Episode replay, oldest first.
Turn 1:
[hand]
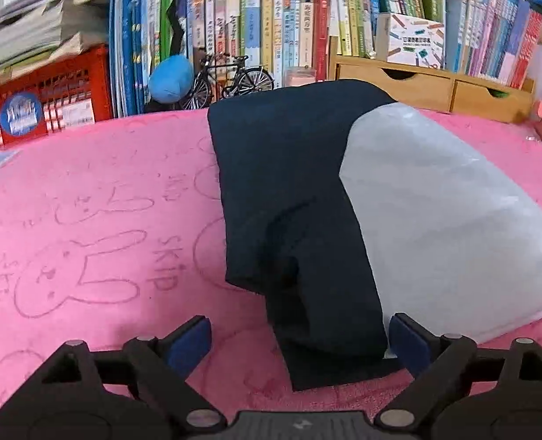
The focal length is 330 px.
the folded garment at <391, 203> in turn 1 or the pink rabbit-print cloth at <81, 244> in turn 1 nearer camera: folded garment
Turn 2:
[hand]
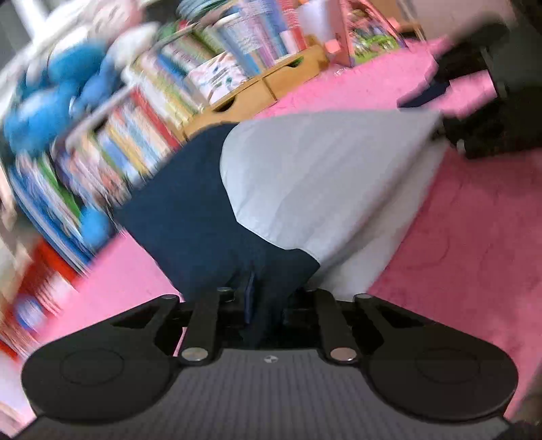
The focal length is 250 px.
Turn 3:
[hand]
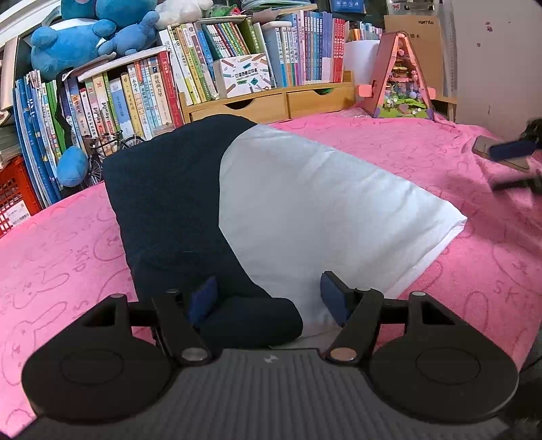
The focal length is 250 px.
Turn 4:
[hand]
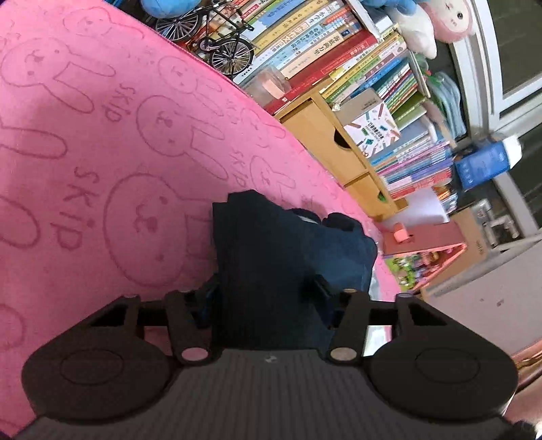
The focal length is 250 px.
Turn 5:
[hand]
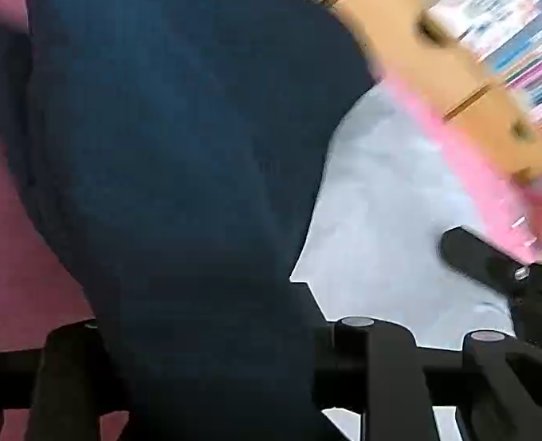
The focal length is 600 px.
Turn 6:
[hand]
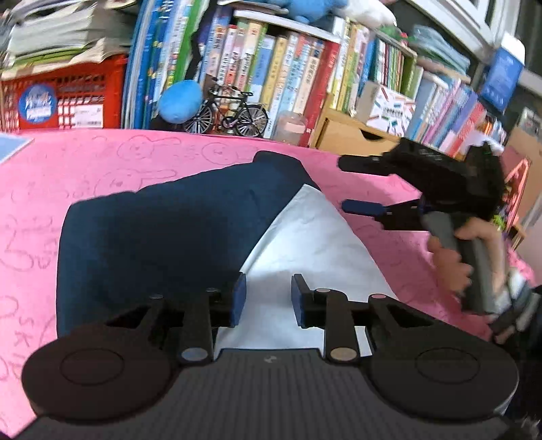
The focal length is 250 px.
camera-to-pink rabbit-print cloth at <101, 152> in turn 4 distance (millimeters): 129
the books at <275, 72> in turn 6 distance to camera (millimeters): 415
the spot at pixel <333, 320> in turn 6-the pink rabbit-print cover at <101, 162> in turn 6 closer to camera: spot at pixel <333, 320> in turn 6
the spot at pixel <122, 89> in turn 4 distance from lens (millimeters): 161
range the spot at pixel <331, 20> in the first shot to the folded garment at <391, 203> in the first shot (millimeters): 486
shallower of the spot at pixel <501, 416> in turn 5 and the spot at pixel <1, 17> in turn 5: spot at pixel <501, 416> in turn 5
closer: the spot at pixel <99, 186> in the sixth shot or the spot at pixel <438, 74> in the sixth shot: spot at pixel <99, 186> in the sixth shot
